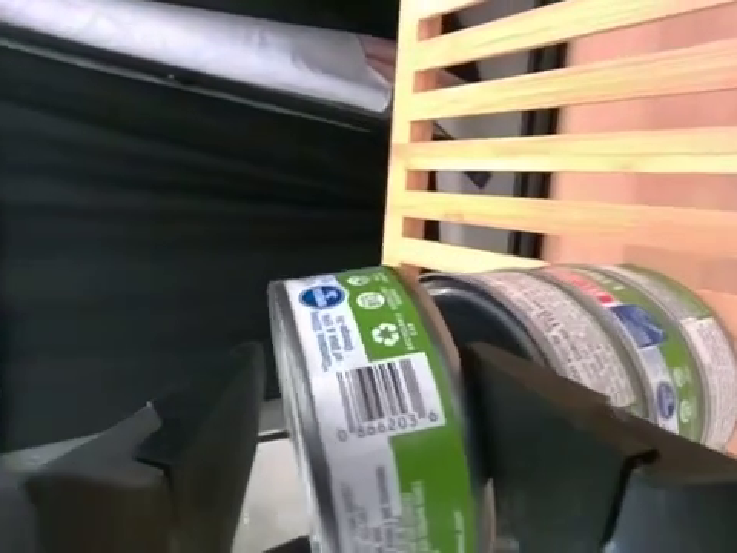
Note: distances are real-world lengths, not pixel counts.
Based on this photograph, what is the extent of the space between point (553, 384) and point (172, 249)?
3.456ft

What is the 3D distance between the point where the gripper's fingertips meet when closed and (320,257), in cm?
117.1

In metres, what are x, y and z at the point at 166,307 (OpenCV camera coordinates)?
(-0.432, 0.067, 1.031)

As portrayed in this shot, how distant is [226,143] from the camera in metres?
1.104

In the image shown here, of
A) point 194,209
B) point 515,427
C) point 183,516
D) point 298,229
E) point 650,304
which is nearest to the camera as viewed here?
point 183,516

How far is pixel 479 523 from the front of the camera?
0.302 ft

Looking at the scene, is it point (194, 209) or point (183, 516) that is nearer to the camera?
point (183, 516)

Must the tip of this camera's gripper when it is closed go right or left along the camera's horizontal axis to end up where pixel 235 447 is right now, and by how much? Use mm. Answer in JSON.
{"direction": "left", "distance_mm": 22}

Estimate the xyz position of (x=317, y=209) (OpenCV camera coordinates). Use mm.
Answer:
(-133, -169, 1262)

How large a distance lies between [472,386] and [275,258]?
3.657 feet

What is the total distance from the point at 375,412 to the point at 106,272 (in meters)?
1.007

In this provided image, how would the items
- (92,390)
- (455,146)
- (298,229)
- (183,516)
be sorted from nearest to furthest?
(183,516) < (455,146) < (92,390) < (298,229)

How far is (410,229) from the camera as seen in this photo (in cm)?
29.6

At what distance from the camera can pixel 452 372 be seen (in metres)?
0.097

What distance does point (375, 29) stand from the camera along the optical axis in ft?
3.901

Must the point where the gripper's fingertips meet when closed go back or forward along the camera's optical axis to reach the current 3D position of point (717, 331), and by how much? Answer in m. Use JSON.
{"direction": "forward", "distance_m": 0.056}

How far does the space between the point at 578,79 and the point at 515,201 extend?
5.6 cm

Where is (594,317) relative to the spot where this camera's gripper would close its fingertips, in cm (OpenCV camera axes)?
(6.0, -0.9, 2.8)

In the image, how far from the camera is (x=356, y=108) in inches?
50.53

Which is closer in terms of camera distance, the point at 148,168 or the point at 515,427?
the point at 515,427

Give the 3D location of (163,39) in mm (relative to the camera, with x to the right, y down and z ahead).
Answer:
(-402, -466, 944)

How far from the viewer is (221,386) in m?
0.078

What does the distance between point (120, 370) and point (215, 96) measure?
62.6cm

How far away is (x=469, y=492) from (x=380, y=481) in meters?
0.017

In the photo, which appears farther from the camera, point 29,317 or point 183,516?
point 29,317

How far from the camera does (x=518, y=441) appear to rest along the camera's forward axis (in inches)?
3.55

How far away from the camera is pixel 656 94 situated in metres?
0.188
